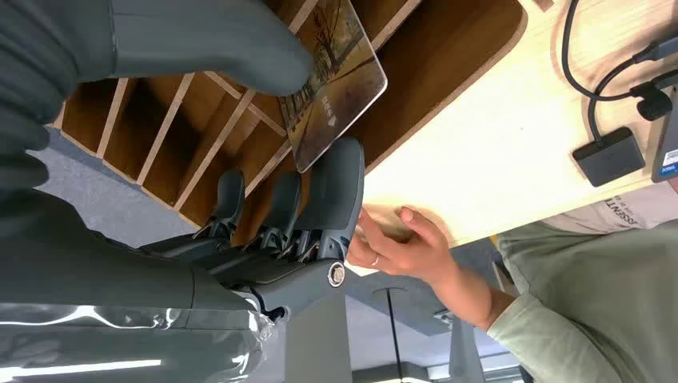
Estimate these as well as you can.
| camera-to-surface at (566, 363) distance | 0.42 m |
